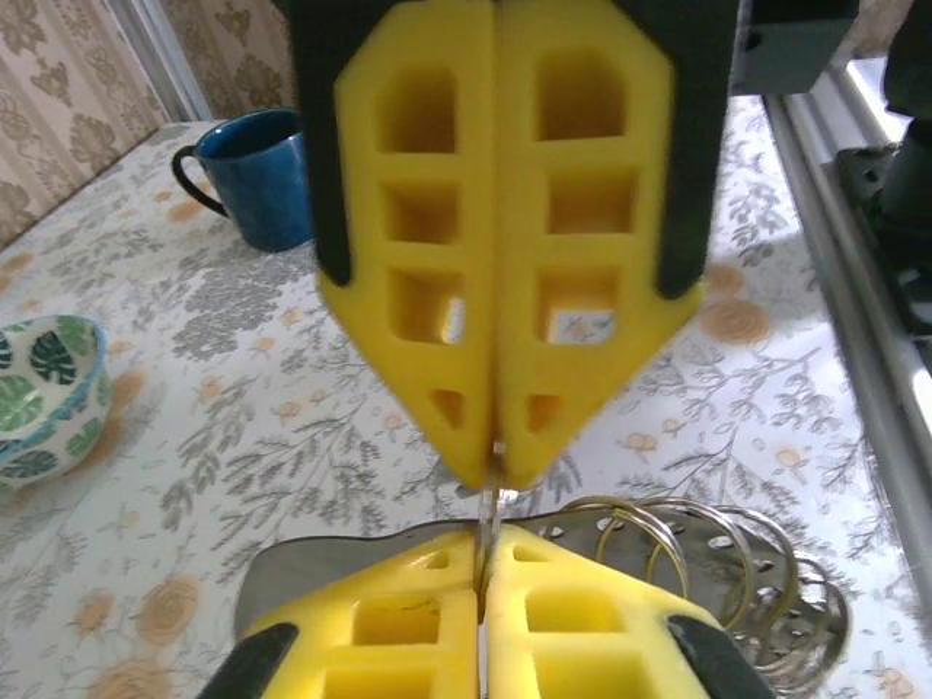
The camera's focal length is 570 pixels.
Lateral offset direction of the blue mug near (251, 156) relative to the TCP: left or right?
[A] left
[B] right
[A] left
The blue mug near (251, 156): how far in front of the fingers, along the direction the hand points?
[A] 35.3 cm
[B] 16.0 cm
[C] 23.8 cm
[A] 35.3 cm
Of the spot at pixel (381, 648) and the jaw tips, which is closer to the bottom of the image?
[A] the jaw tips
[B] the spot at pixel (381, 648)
[B] the spot at pixel (381, 648)
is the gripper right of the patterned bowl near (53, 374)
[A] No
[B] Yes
[B] Yes
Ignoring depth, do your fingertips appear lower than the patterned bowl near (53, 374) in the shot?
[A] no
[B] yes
[B] yes
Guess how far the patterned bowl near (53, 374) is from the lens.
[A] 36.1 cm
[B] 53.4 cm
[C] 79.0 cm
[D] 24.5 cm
[A] 36.1 cm
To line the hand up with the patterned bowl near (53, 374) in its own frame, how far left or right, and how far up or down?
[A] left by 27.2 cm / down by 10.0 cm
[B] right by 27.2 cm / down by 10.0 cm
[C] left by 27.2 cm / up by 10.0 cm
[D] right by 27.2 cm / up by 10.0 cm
[A] left by 27.2 cm / down by 10.0 cm
